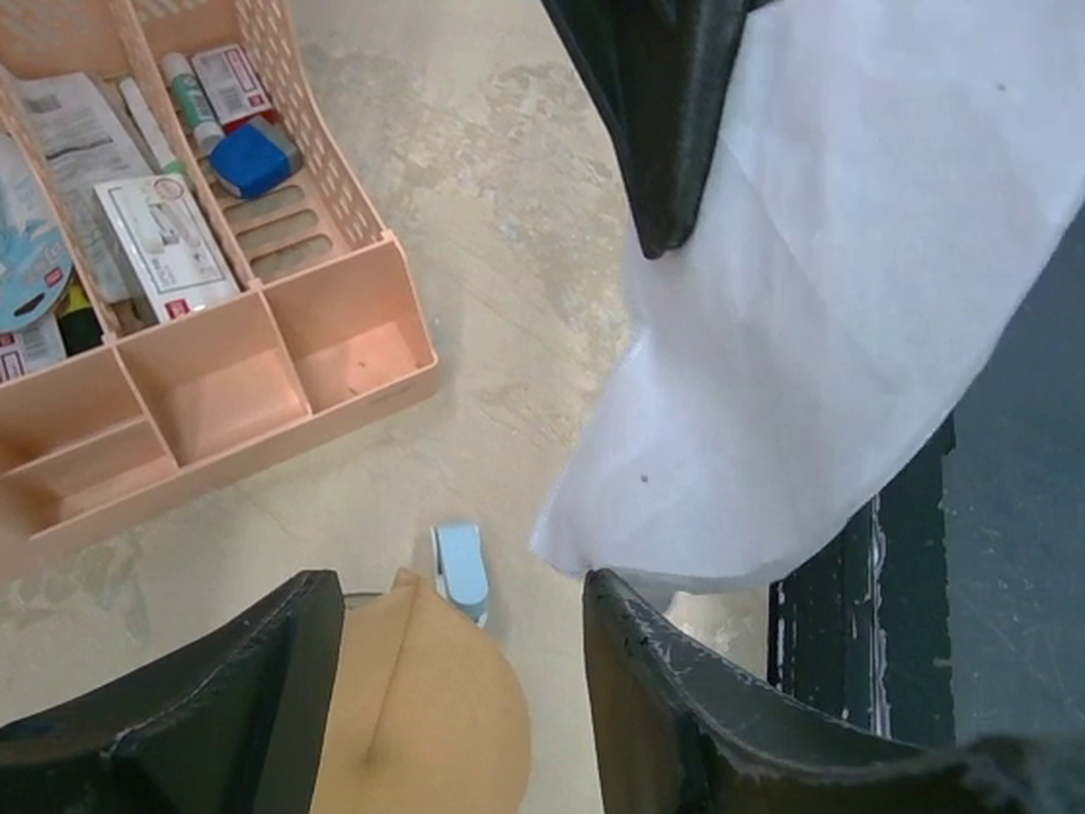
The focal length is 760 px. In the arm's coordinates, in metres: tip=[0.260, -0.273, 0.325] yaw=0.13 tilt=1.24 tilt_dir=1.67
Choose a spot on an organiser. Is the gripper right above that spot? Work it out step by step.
Organiser: pixel (26, 469)
Where the gripper would land: (436, 687)
Offset right in the picture ≈ -0.215 m
Offset up in the picture ≈ 0.116 m
Picture right, in the arm's axes = (cos(yaw), sin(yaw)) = (cos(0.13), sin(0.13)) = (0.992, 0.130)
Picture up, in the arm's axes = (-sin(yaw), cos(yaw)) = (-0.130, 0.992)
Move = offset right × picture right + offset up × picture up = -0.215 × (0.992, 0.130) + 0.116 × (-0.130, 0.992) = (-0.228, 0.087) m
Target = tip + move = (0.260, -0.273) + (-0.228, 0.087) = (0.032, -0.186) m
Length of the move = √((-0.228)² + 0.087²) = 0.244 m
Lined up (within 0.02 m)? 0.244 ≥ 0.02, so no
